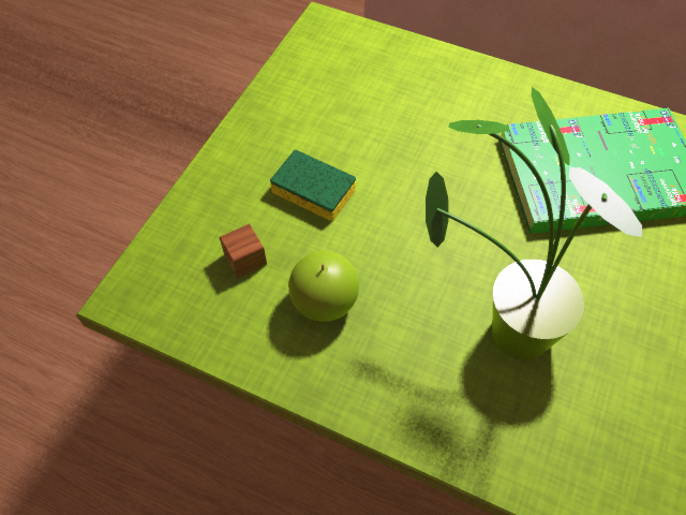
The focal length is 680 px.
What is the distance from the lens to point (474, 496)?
637 millimetres

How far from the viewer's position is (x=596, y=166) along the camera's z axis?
0.812 meters

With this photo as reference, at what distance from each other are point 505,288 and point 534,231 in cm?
15.1

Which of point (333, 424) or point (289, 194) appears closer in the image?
point (333, 424)

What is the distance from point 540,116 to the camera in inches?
21.91

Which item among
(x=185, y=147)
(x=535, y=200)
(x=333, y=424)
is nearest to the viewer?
(x=333, y=424)

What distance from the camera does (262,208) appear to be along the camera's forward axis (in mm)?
811

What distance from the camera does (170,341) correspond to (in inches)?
28.36

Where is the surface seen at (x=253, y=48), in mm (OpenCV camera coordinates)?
(-258, -600, 1967)

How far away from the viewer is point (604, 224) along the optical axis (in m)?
0.795

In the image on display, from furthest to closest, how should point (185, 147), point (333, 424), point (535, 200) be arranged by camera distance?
1. point (185, 147)
2. point (535, 200)
3. point (333, 424)

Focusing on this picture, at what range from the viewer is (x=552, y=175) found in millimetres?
806

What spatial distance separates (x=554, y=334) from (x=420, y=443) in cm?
16.5

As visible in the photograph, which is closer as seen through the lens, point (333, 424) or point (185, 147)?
point (333, 424)

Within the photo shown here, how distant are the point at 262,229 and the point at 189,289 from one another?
0.110 m

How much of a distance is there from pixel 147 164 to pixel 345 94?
3.192ft

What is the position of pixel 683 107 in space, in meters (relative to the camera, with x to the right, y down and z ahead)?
(0.570, -0.250, 1.144)

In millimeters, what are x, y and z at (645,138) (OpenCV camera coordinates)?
(370, -145, 835)

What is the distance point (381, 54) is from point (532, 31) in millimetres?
350

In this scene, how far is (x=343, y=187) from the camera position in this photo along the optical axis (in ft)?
2.611

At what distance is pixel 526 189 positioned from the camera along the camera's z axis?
0.795m

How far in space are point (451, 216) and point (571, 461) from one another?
263mm
